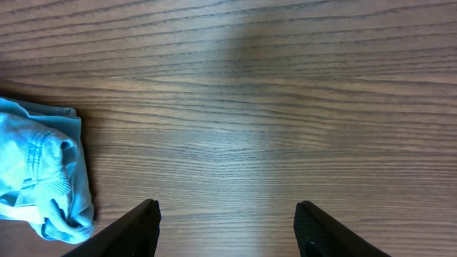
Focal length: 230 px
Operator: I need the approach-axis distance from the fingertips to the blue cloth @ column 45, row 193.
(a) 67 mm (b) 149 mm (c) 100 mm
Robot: (c)
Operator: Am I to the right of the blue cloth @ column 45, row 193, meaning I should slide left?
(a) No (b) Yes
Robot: (b)
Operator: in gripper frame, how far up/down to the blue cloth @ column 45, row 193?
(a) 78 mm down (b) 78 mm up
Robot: (a)
